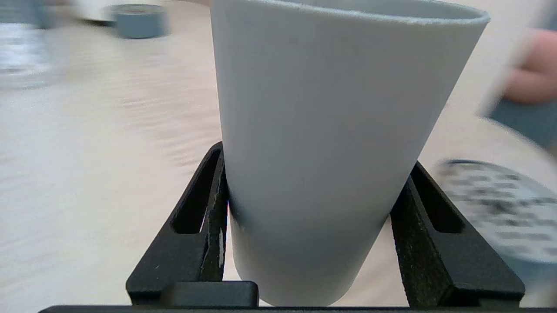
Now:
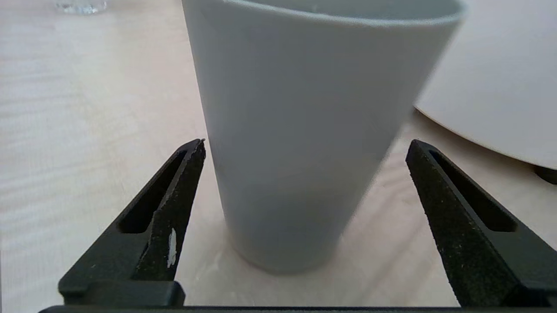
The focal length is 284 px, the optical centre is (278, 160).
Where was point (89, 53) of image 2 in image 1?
[35, 133]
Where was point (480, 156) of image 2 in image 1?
hidden
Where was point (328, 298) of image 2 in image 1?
out of view
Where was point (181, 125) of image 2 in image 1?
[109, 199]
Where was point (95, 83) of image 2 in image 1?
[41, 164]
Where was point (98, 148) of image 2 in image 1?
[42, 227]
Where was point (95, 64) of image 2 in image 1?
[41, 145]
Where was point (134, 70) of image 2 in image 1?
[74, 148]
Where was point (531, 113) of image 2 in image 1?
hidden
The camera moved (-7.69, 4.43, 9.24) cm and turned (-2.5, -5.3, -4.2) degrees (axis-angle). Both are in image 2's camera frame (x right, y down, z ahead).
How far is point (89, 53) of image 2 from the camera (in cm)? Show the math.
Match in image 1: (35, 133)
Lens distortion: small
Corrected for the turn = (35, 133) rotated by (2.5, 5.3, 4.2) degrees = (79, 107)
Shift in y = 107 - 53 = 54 px
Pixels from centre = 107 - 160 = -53 px
Depth = (focal length * move down - pixels from centre * move ahead) / shift = (284 * 4.43 - (-53) * 9.24) / 54 = (1258.12 - (-489.72)) / 54 = 1747.84 / 54 = 32.4 cm
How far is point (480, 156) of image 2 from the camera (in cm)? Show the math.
Match in image 1: hidden, so can't triangulate
Depth by eye: about 22.1 cm
